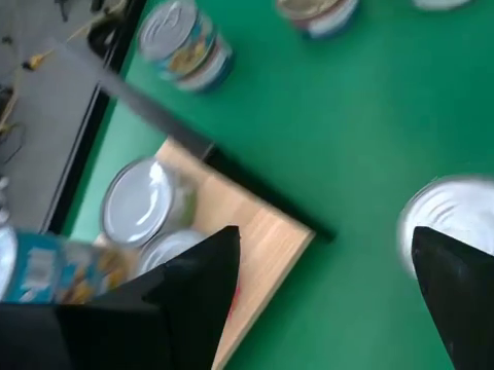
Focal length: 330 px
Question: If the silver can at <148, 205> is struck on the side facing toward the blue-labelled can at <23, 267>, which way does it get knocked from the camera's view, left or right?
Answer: Right.

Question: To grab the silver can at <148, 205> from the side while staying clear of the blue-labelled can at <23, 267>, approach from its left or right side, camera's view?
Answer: Right.

